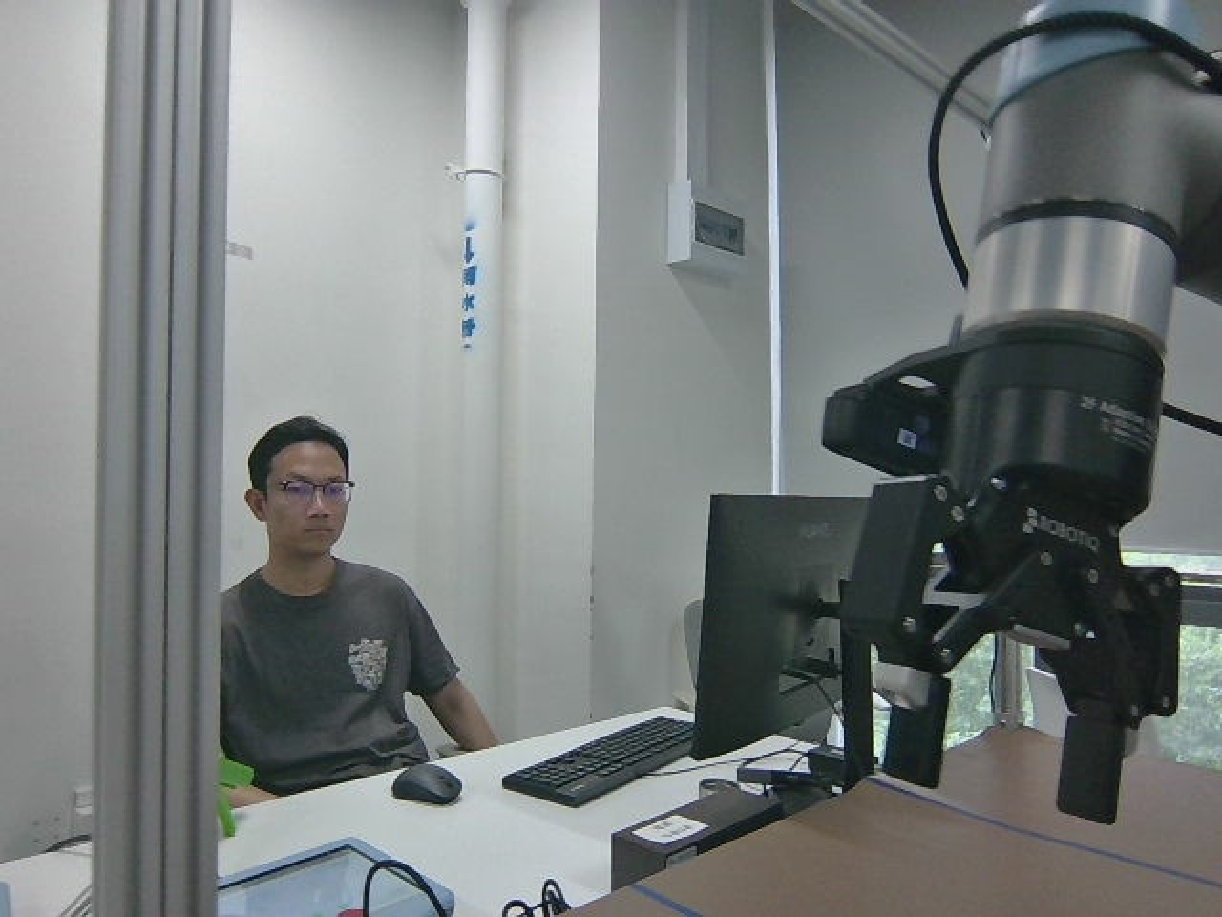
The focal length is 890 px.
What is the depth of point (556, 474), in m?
2.52
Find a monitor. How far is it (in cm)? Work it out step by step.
Position in the image: (778, 562)
Endpoints: (770, 732), (789, 494)
Span in the image = √((789 - 770)² + (732 - 494)²) = 239 px
True span ≈ 31.5 cm
Distance = focal length · true span / span in the image = 890 · 31.5 / 239 = 117.3 cm
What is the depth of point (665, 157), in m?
2.66
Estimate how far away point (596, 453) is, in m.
2.44
